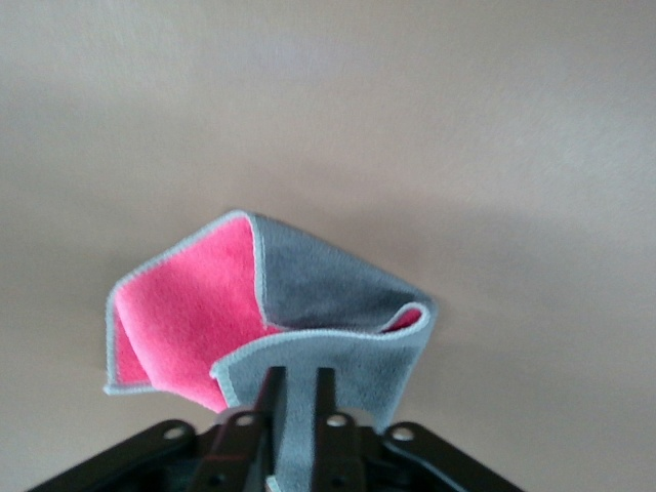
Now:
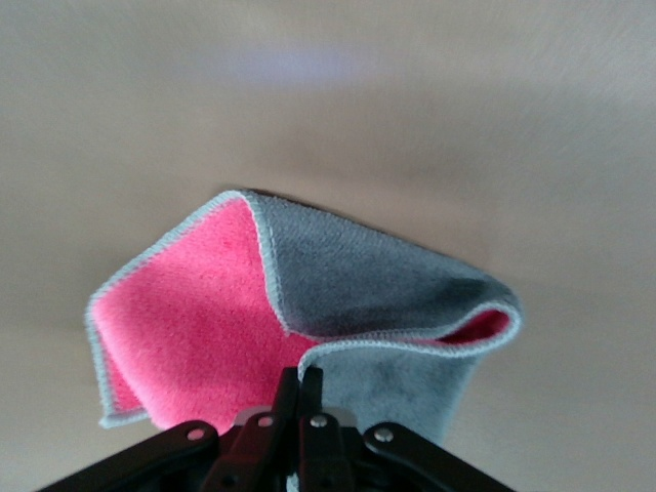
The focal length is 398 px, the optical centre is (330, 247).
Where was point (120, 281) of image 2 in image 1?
[142, 273]
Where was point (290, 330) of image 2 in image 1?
[268, 322]
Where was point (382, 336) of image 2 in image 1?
[338, 328]
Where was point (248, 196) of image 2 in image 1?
[249, 216]
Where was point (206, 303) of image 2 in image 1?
[205, 297]
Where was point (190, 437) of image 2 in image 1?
on the gripper
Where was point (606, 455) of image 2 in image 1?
[518, 458]
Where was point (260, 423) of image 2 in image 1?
on the gripper
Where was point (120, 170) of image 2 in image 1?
[158, 190]
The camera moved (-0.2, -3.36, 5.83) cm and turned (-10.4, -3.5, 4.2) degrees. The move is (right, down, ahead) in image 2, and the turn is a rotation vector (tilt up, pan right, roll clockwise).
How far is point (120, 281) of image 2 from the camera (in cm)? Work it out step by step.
Match in image 1: (142, 273)
Lens distortion: small
Corrected for the turn = (142, 273) rotated by (10.4, 3.5, -4.2) degrees = (170, 213)
Disparity in y = 213 - 281 = -68 px
Pixels from centre = 213 - 247 = -34 px
Depth = (focal length * move down - pixels from centre * move ahead) / disparity = (398 * (-3.36) - (-34) * 5.83) / (-68) = (-1337.28 - (-198.22)) / (-68) = -1139.06 / (-68) = 16.8 cm
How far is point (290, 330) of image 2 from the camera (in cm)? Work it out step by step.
Match in image 1: (268, 322)
Lens distortion: small
Corrected for the turn = (268, 322) rotated by (10.4, 3.5, -4.2) degrees = (297, 252)
Disparity in y = 252 - 330 = -78 px
Pixels from centre = 252 - 247 = 5 px
Depth = (focal length * move down - pixels from centre * move ahead) / disparity = (398 * (-3.36) - 5 * 5.83) / (-78) = (-1337.28 - 29.15) / (-78) = -1366.43 / (-78) = 17.5 cm
